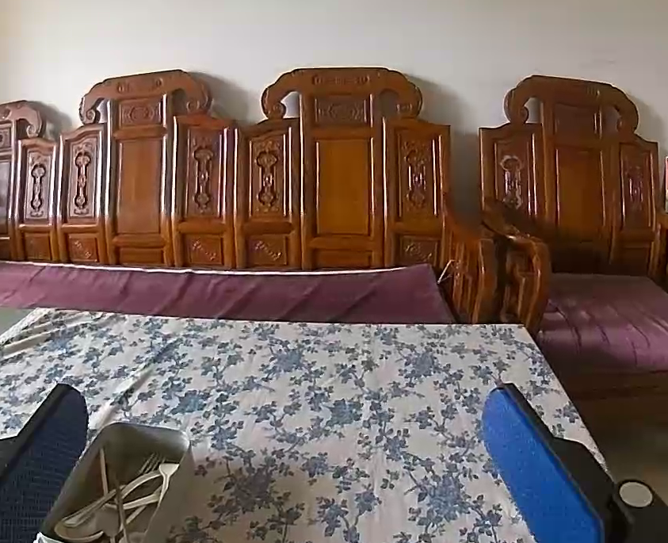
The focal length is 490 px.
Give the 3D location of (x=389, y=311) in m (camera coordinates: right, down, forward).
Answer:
(0.144, 0.104, 1.258)

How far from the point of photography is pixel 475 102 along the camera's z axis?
5.026 ft

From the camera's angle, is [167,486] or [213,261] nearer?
[167,486]

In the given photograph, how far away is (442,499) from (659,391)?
2.727 ft

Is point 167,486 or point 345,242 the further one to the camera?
point 345,242

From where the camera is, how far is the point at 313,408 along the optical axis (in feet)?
2.30

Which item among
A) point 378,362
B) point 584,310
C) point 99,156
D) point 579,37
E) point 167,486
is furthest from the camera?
point 99,156

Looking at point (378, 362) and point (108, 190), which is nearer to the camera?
point (378, 362)

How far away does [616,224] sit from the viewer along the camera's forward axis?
149.3cm

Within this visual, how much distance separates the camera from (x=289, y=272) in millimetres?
1531

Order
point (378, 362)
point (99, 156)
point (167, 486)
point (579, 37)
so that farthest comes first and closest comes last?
point (99, 156), point (579, 37), point (378, 362), point (167, 486)

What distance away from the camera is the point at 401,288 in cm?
138.9

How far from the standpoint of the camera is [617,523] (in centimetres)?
6.9

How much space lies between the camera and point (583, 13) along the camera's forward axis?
4.561 ft

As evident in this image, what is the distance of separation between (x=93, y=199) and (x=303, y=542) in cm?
153.7

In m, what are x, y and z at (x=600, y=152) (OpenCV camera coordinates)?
(0.930, -0.397, 1.475)

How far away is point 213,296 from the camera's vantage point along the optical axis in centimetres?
134.8

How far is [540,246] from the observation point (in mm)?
1024

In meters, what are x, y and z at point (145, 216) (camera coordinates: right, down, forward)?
(-0.658, -0.191, 1.615)

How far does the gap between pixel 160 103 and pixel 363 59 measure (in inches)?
28.17

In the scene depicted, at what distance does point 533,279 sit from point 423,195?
1.816 feet

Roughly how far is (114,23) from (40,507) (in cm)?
187.5

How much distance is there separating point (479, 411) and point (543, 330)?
482 mm
